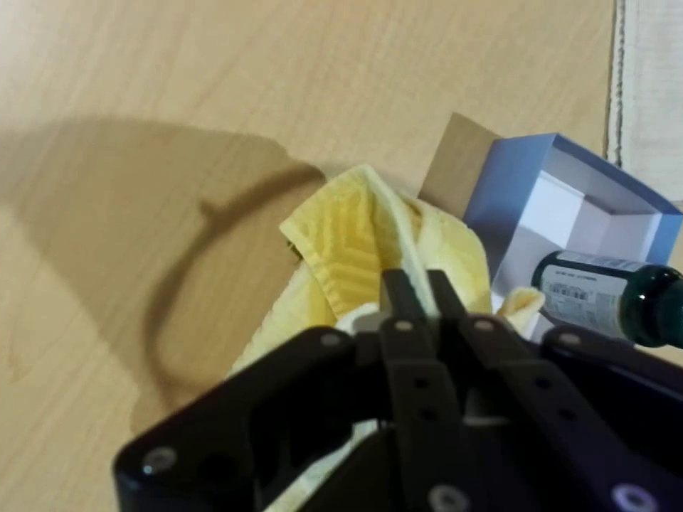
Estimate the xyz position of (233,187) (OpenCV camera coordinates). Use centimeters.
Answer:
(-6.1, -3.9, 29.3)

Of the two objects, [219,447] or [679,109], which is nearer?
[219,447]

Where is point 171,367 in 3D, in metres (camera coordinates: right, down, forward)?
(-0.097, 0.063, 0.293)

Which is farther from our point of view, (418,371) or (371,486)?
(418,371)

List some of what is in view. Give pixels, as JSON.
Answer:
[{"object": "towel", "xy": [356, 235]}]

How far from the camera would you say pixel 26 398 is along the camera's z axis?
0.875 feet

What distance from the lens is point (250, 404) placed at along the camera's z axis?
0.098m

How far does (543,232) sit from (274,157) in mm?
203

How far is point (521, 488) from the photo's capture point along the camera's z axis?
0.082 meters

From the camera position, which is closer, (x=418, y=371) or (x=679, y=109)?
(x=418, y=371)

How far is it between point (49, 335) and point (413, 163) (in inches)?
9.12

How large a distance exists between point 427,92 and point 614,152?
0.519 feet

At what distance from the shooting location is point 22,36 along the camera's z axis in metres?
0.246

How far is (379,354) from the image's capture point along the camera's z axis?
4.69 inches

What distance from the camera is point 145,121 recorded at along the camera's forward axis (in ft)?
0.890

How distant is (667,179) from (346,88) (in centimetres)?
26.9

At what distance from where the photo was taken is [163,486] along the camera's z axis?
0.079 metres

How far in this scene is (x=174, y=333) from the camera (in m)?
0.291
